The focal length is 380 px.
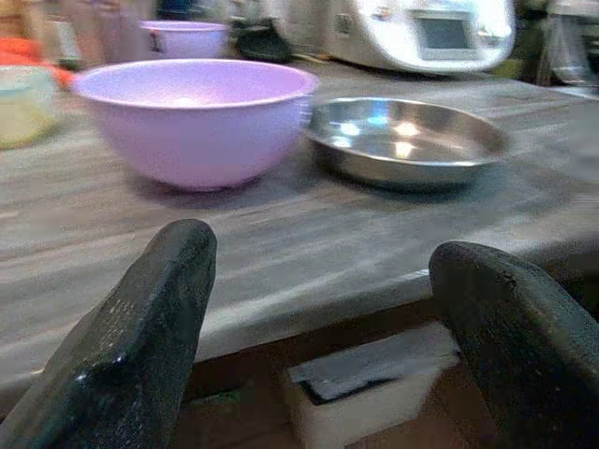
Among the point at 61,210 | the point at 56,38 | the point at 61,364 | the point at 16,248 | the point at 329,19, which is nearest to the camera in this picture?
the point at 61,364

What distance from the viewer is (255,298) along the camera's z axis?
162 millimetres

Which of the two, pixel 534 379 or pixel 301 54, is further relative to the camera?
pixel 301 54

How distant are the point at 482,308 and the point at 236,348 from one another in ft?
0.347

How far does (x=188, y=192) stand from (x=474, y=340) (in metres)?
0.198

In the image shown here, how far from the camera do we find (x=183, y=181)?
224 mm

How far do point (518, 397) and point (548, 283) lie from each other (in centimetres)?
2.1

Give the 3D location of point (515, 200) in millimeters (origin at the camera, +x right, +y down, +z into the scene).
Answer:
(138, -15, 248)

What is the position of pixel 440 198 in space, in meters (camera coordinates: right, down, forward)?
(0.088, -0.016, 0.245)

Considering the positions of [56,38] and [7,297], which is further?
[56,38]

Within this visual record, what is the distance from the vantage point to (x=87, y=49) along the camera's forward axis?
37.1cm

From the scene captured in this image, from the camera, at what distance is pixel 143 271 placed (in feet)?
0.230

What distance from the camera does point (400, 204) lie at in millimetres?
238

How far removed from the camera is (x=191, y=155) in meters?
0.203

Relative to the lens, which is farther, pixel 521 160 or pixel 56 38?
pixel 56 38

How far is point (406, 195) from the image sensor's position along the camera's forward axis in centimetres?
24.8

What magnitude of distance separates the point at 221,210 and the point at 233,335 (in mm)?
89

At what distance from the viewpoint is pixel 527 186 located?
0.266 meters

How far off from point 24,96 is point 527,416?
14.09 inches

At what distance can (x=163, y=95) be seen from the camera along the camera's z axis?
275mm

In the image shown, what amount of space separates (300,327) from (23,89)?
284mm

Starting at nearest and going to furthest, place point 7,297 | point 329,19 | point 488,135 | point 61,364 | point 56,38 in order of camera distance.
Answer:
1. point 61,364
2. point 7,297
3. point 488,135
4. point 56,38
5. point 329,19

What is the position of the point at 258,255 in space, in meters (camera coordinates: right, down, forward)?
(-0.022, 0.016, 0.187)
